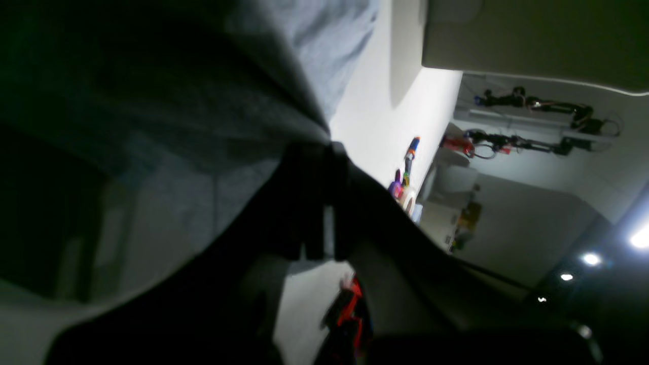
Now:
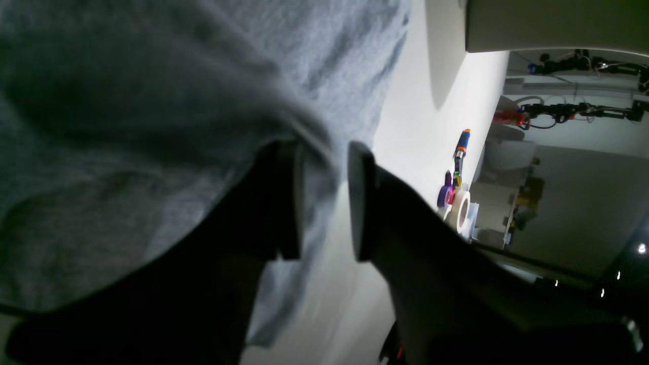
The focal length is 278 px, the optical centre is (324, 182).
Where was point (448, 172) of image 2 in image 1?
[398, 170]
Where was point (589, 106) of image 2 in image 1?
[519, 139]
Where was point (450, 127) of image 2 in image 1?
[403, 129]
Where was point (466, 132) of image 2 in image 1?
[417, 138]
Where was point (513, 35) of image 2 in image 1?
[458, 57]
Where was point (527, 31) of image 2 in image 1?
[468, 55]
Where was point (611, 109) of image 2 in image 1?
[539, 143]
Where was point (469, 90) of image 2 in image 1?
[422, 103]
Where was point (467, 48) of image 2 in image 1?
[423, 63]
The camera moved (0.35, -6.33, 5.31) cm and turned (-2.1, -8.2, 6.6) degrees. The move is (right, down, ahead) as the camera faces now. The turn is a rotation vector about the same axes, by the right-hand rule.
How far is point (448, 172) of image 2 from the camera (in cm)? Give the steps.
Same point in image 1: (398, 170)
Lens distortion: small
Corrected for the turn = (398, 170) rotated by (2.1, 8.2, -6.6) degrees = (440, 148)
Shift in y = 148 - 172 = -24 px
Pixels from centre = 148 - 182 = -34 px
Depth = (focal length * move down - pixels from centre * move ahead) / shift = (278 * (-6.33) - (-34) * 5.31) / (-24) = (-1759.74 - (-180.54)) / (-24) = -1579.2 / (-24) = 65.8 cm
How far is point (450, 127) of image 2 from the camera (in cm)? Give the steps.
Same point in image 1: (403, 129)
Lens distortion: small
Corrected for the turn = (403, 129) rotated by (2.1, 8.2, -6.6) degrees = (441, 104)
Shift in y = 104 - 127 = -23 px
Pixels from centre = 104 - 182 = -78 px
Depth = (focal length * move down - pixels from centre * move ahead) / shift = (278 * (-6.33) - (-78) * 5.31) / (-23) = (-1759.74 - (-414.18)) / (-23) = -1345.56 / (-23) = 58.5 cm
